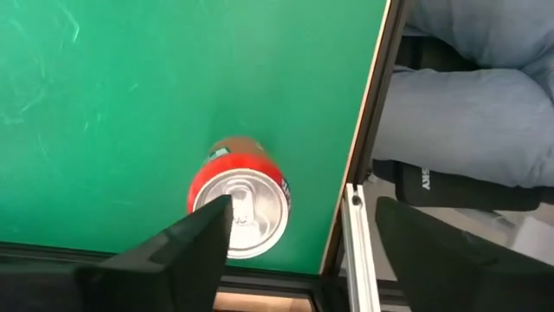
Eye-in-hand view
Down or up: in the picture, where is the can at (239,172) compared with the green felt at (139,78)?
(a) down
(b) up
(a) down
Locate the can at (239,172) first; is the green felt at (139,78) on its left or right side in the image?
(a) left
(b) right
(a) left
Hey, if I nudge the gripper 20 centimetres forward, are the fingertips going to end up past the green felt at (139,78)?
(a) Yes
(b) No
(a) Yes
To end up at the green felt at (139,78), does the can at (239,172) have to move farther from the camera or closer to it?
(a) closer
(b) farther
(b) farther
